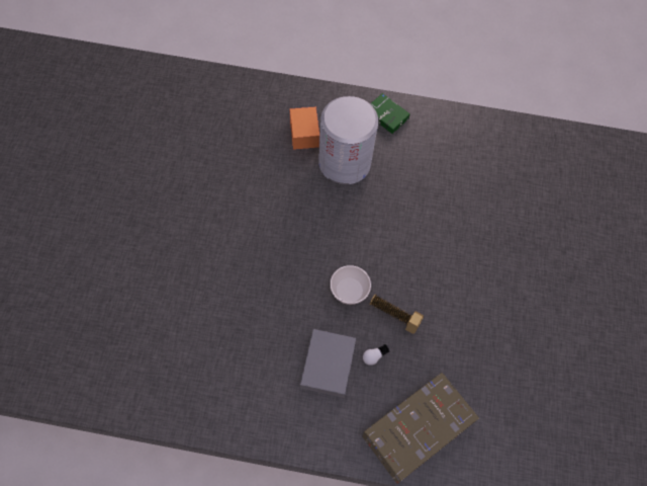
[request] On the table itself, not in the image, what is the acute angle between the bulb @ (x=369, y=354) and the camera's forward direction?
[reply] About 57 deg
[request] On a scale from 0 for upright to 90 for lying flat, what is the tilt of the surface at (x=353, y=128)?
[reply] About 90 deg
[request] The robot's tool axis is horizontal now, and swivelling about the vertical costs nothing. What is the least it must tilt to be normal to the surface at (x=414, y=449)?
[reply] About 90 deg
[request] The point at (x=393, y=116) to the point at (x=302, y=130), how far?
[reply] About 0.14 m
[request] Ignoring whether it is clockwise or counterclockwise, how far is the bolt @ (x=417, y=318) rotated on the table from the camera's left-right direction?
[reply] About 30 deg
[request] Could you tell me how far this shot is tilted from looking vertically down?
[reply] About 26 deg
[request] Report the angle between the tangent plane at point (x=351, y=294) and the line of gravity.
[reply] About 90 deg
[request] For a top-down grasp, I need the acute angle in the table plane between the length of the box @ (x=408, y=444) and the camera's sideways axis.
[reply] About 36 deg
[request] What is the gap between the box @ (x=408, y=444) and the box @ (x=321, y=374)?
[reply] About 0.05 m
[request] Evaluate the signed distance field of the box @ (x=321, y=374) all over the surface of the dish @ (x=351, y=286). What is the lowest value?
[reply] About 0.04 m
